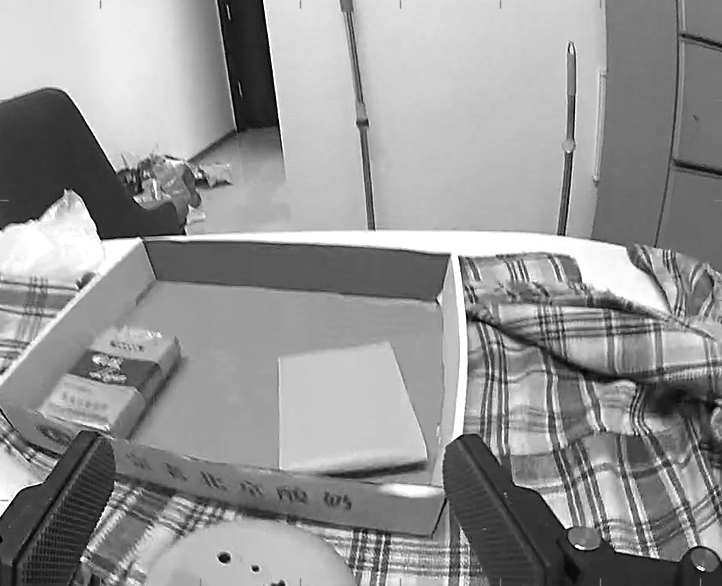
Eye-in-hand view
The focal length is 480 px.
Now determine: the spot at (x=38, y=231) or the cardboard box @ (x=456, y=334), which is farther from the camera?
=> spot at (x=38, y=231)
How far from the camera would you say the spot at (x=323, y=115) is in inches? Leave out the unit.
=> 51.2
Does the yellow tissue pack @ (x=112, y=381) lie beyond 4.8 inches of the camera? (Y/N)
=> Y.
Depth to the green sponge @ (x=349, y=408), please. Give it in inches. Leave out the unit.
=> 9.7
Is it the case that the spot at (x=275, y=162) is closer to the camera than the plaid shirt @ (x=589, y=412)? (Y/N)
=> N.
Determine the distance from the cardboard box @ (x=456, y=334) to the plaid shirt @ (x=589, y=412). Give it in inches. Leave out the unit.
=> 3.5
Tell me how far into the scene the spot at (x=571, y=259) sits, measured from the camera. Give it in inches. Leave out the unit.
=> 15.5
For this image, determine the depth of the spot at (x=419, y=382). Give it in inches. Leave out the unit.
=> 10.7
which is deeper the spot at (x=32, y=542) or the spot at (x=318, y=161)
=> spot at (x=318, y=161)
